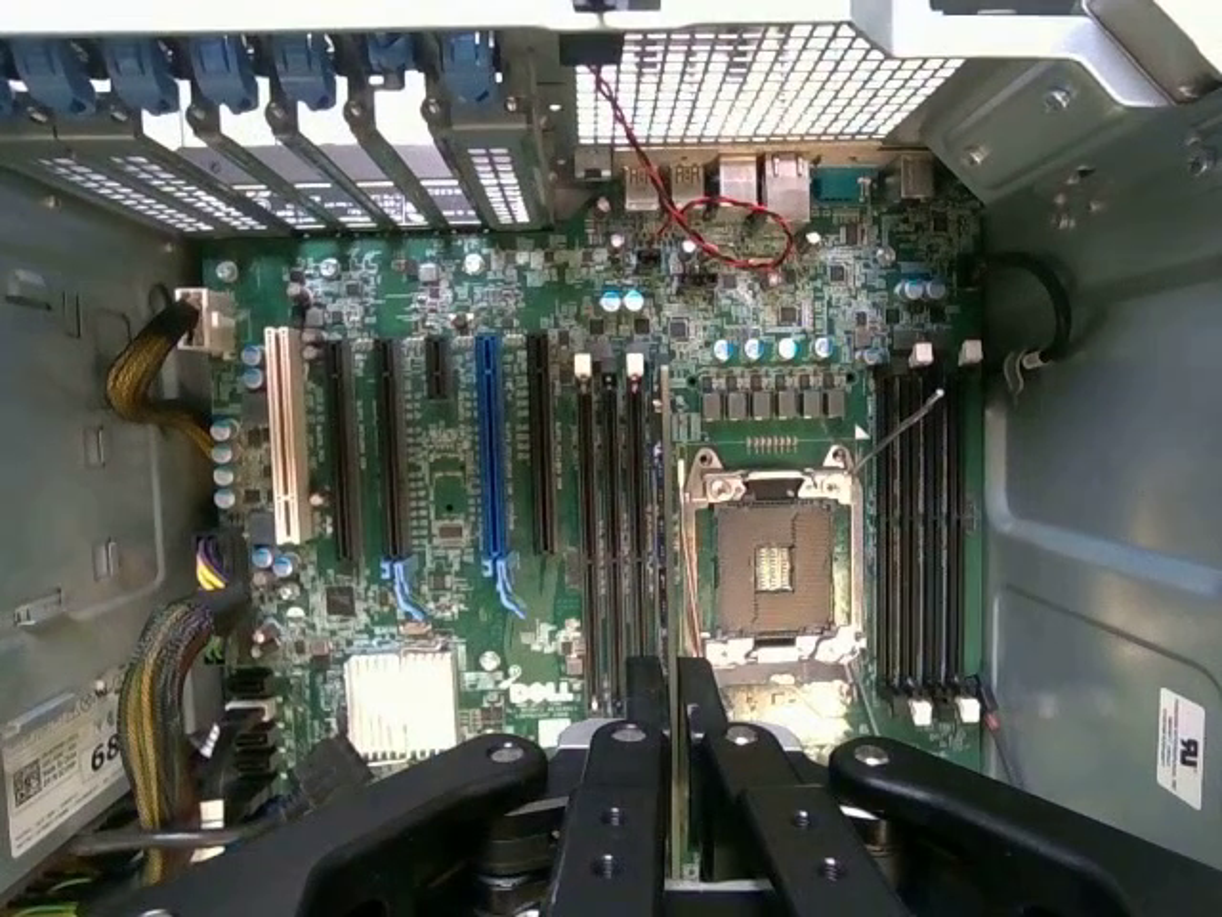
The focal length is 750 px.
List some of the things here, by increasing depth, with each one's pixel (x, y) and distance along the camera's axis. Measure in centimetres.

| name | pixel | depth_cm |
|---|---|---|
| black yellow cable bundle | [153, 740] | 23.4 |
| black cable | [189, 642] | 23.7 |
| black cable | [98, 843] | 23.7 |
| black yellow cable bundle | [130, 377] | 23.9 |
| black cable | [1033, 266] | 27.1 |
| black yellow cable bundle | [210, 577] | 27.6 |
| black cable | [159, 297] | 28.8 |
| black cable | [218, 772] | 29.1 |
| black cable | [993, 725] | 31.2 |
| green motherboard | [468, 478] | 31.4 |
| metal CPU socket | [776, 564] | 31.8 |

